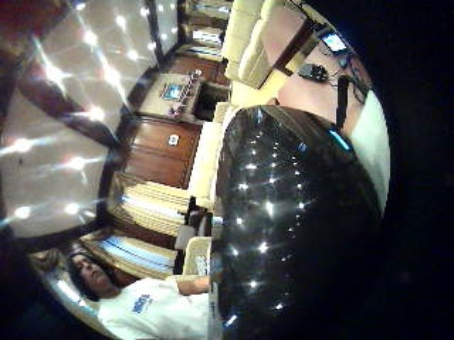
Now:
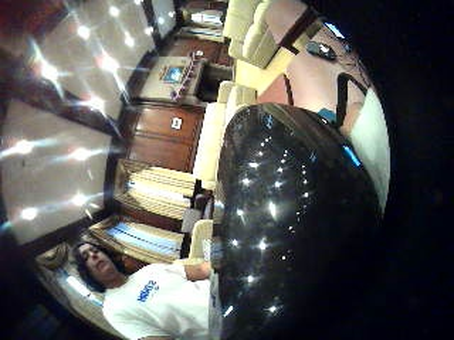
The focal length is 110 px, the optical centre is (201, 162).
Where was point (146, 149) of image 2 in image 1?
[143, 163]
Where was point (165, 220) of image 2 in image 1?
[158, 236]
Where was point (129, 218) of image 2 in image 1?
[122, 232]
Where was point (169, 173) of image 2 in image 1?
[164, 189]
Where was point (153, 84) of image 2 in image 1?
[153, 100]
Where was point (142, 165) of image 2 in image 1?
[137, 179]
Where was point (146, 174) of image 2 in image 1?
[141, 189]
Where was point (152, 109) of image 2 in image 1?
[150, 125]
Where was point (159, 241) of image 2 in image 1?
[151, 257]
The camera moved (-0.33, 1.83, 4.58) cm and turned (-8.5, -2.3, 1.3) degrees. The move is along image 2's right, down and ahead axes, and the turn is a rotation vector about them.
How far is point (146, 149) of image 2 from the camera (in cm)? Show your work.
In image 1: (143, 163)
Lens distortion: too large to triangulate
Depth ≈ 379.3 cm
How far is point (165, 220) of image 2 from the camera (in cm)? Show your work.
In image 1: (158, 236)
Lens distortion: too large to triangulate
Depth ≈ 360.0 cm
